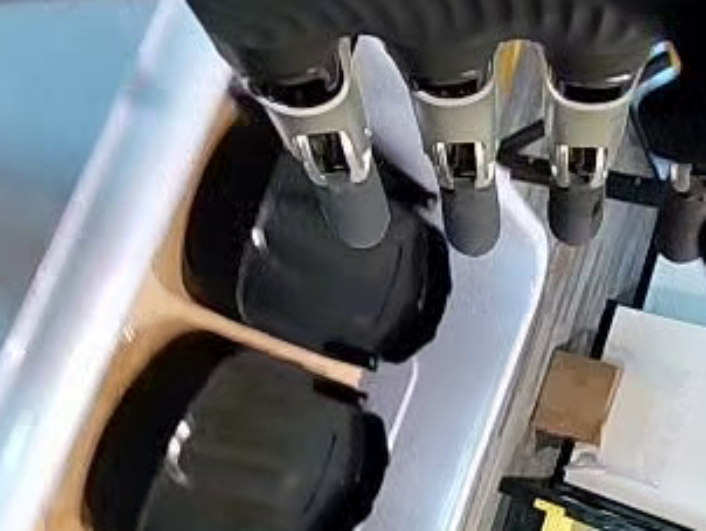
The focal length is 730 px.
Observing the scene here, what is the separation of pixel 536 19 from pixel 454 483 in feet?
1.56

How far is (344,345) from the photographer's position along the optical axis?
468 mm

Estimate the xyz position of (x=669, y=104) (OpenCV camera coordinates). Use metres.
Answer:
(0.029, -0.015, 0.066)

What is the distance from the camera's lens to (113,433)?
1.162 feet

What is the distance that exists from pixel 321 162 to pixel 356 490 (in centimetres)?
38.5

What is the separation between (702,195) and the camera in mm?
135

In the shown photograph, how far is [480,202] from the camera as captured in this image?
180 millimetres

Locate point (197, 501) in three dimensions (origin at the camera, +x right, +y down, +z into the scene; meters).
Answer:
(-0.078, 0.120, 0.381)

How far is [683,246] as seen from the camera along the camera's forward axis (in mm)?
146

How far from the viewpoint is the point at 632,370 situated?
1495mm

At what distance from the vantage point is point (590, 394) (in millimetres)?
1413

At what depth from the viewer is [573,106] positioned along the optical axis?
0.14 metres

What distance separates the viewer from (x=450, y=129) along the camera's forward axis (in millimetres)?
156

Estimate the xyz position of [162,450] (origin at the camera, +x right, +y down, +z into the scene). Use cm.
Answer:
(-8.7, 8.7, 35.6)
